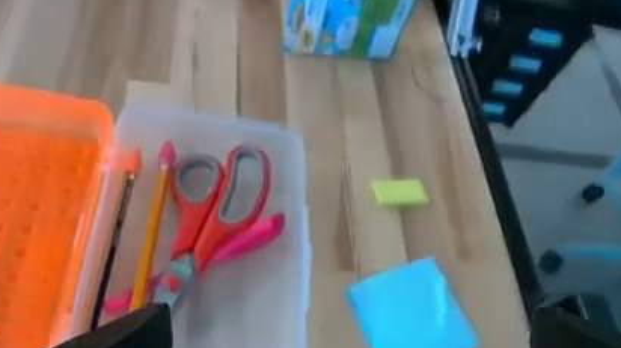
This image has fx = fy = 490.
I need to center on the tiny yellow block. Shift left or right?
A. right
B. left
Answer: A
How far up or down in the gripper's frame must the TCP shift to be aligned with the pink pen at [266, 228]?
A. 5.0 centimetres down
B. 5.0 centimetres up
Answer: A
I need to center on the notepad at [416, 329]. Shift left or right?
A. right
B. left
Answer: A
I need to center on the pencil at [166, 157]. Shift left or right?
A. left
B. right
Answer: A
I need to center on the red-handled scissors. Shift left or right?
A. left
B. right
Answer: A
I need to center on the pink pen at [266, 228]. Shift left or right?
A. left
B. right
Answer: A
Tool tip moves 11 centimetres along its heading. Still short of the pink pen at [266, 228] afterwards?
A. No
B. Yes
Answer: B
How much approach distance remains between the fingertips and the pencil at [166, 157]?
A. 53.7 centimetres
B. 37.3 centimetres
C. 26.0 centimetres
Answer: C
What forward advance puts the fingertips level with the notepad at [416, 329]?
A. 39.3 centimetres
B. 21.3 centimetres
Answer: B
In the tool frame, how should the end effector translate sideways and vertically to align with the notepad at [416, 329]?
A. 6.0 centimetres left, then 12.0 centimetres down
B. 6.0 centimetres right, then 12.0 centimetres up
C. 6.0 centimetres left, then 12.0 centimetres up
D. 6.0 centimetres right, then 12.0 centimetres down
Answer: D
